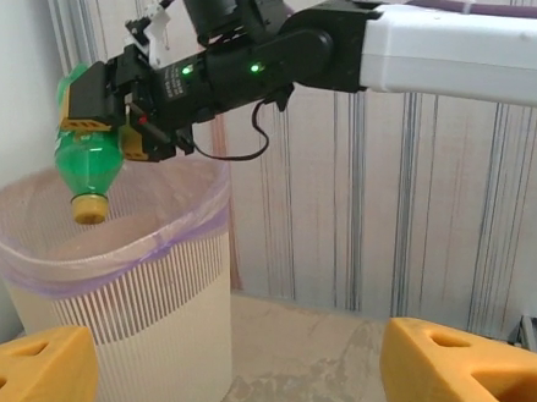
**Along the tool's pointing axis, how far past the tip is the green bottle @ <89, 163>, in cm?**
31.2 cm.

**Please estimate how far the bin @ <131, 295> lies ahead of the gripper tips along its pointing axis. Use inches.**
11.1 in.

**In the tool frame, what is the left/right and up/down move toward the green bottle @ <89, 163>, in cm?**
Left by 12.8 cm, then down by 11.0 cm.

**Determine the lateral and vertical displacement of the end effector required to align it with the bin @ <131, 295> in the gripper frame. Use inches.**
Left by 3.8 in, then down by 9.2 in.

